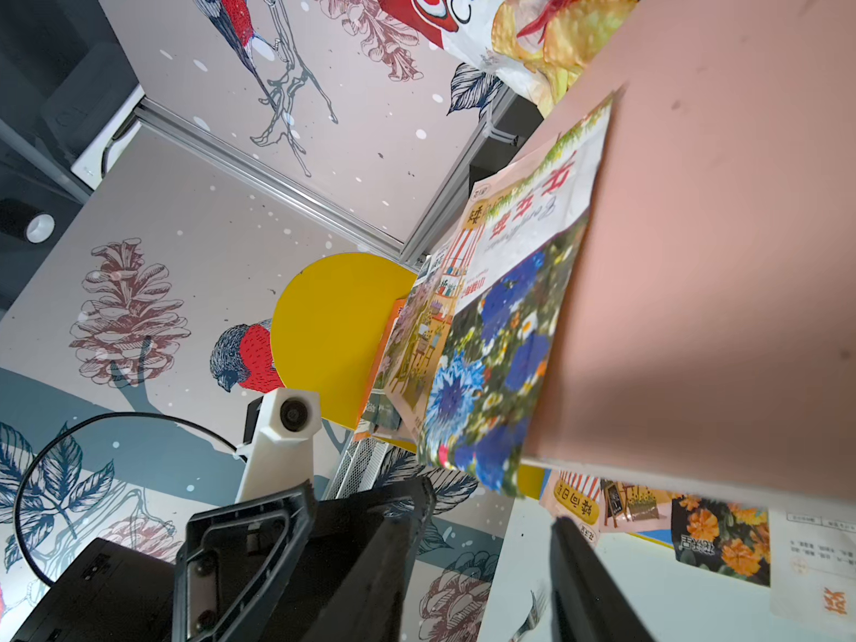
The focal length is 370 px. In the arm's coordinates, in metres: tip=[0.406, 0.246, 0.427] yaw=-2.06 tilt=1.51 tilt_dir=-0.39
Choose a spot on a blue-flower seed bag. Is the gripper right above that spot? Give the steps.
Blue-flower seed bag: at (492, 362)
Going straight down, the gripper lands at: (505, 546)
Error right in the image ≈ 0.008 m (as if seen from straight overhead; perspective puts the point's pixel left of the landing spot)
Error up in the image ≈ 0.060 m
Image right, in the arm's axes = (cos(yaw), sin(yaw)) = (cos(-2.06), sin(-2.06)) = (-0.470, -0.883)
Image up, in the arm's axes = (-sin(yaw), cos(yaw)) = (0.883, -0.470)
Move = error right · image right + error up · image up = 0.008 · (-0.470, -0.883) + 0.060 · (0.883, -0.470) = (0.049, -0.035) m
New position = tip + move = (0.406, 0.246) + (0.049, -0.035) = (0.455, 0.211) m
Distance to move = √(0.049² + (-0.035)²) = 0.060 m
Lined up (within 0.02 m)? 0.060 ≥ 0.02, so no
